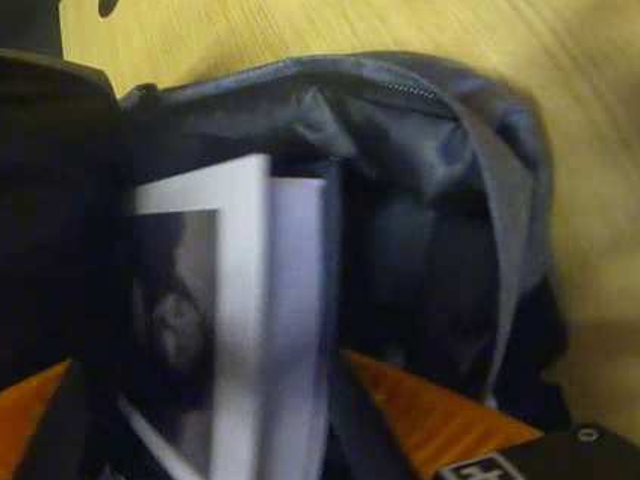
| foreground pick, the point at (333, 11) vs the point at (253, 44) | The point at (333, 11). |
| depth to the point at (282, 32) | 27.1 cm. |
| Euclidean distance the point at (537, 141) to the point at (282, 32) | 17.7 cm. |
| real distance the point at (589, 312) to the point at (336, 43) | 19.7 cm. |
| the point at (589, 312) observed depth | 17.4 cm. |
